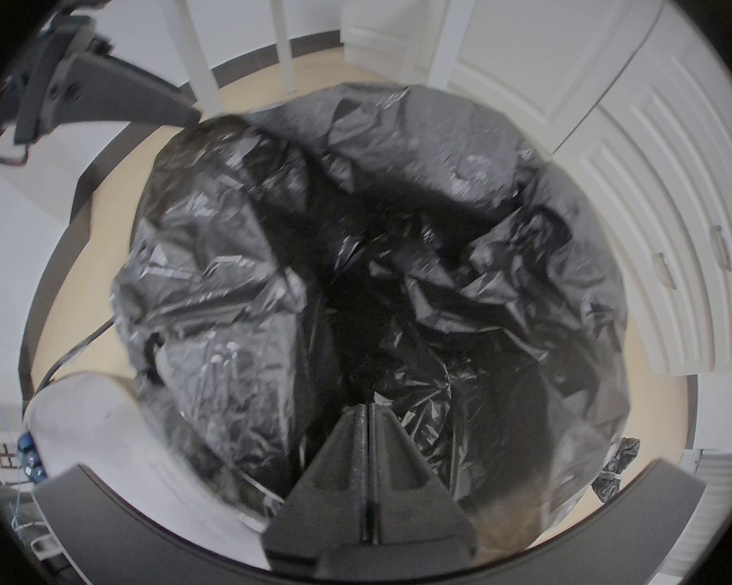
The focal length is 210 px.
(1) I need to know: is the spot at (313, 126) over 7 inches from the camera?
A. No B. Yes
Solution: A
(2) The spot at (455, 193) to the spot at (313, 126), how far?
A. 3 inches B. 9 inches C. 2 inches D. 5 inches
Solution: A
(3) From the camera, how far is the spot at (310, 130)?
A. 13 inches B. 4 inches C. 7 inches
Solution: B
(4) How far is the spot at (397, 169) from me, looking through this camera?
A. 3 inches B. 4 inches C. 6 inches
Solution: B
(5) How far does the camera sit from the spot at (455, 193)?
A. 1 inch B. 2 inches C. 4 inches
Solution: C
